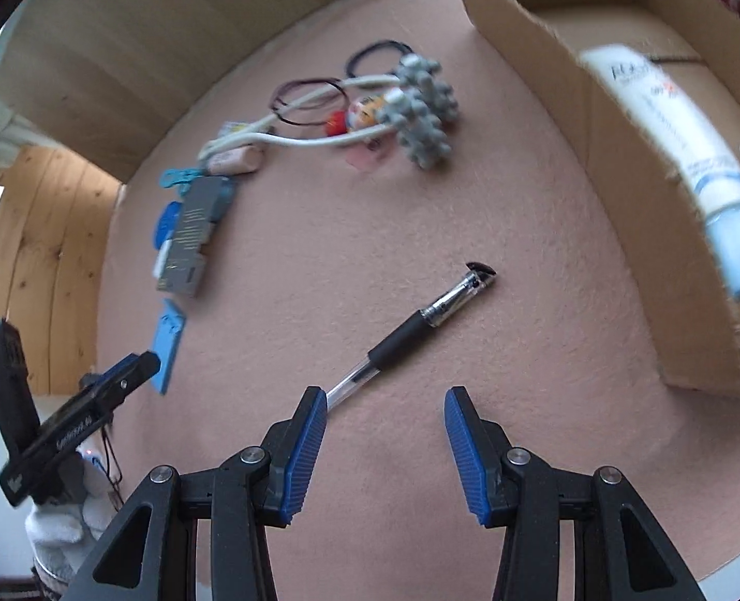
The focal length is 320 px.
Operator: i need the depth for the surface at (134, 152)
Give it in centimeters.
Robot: The surface at (134, 152) sits 37.9 cm from the camera.
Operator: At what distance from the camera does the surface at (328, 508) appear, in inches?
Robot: Seen from the camera, the surface at (328, 508) lies at a depth of 5.6 in.
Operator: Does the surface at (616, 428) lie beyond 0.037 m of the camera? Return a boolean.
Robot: true
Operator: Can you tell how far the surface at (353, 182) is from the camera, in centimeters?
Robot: From the lens, the surface at (353, 182) is about 17.1 cm away.
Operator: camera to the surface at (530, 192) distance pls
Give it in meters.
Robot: The surface at (530, 192) has a depth from the camera of 0.125 m.
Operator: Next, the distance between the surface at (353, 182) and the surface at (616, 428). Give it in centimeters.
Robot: A straight line from the surface at (353, 182) to the surface at (616, 428) would be 17.7 cm long.
